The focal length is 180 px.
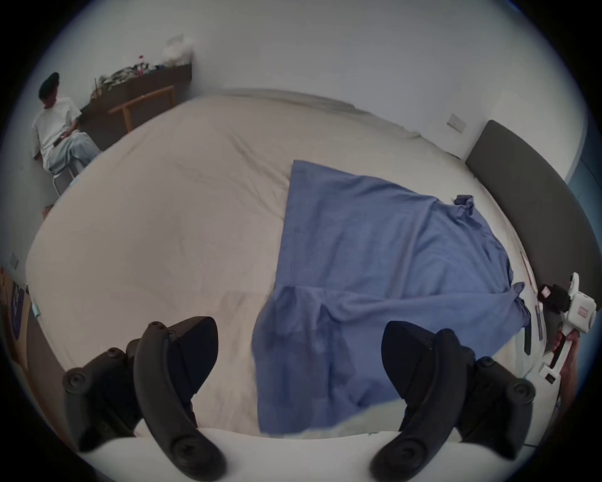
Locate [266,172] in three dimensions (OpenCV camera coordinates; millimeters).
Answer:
(-61, -120, 292)

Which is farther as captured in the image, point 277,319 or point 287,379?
point 277,319

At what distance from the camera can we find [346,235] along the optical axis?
0.782 ft

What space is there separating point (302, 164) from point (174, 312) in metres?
0.31

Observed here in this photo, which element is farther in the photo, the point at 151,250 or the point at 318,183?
the point at 318,183

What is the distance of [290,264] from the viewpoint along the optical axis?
19.6 cm

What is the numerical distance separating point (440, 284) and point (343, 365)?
0.20m

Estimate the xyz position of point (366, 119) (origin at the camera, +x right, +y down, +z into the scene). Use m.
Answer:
(0.342, -0.647, 0.759)

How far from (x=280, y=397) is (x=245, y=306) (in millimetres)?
93

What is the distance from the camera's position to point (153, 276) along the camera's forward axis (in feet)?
0.50

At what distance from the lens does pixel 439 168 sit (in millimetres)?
570

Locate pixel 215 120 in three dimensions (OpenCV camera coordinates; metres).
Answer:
(-0.270, -0.383, 0.438)

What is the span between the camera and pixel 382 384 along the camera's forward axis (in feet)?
0.42

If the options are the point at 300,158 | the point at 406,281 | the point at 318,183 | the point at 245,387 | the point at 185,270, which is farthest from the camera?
the point at 300,158

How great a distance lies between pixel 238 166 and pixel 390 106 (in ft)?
3.95

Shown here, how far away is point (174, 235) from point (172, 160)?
21.3 centimetres

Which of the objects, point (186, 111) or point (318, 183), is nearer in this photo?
point (318, 183)

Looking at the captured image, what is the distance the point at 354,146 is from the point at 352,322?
1.527 ft

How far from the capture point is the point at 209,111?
1.639ft

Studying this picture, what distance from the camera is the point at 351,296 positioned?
18.5cm

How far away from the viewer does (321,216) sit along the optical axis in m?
0.25

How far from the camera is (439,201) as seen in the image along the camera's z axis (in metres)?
0.36

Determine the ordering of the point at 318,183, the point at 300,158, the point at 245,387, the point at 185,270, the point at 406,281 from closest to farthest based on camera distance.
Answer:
1. the point at 245,387
2. the point at 185,270
3. the point at 406,281
4. the point at 318,183
5. the point at 300,158
